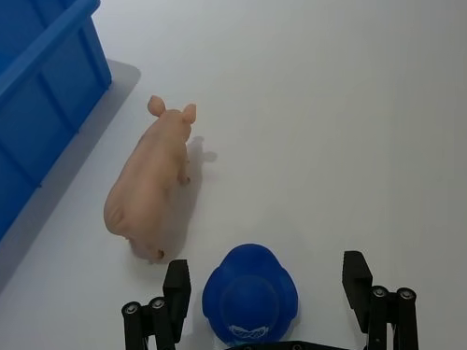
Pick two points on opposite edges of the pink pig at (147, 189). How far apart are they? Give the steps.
Actual span ≈ 8.1 cm
Edges: (129, 243), (176, 109)
Apparent span = √((176 - 129)² + (243 - 109)²) = 142 px
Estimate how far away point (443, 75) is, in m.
0.30
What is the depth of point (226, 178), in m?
0.25
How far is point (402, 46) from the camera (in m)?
0.33
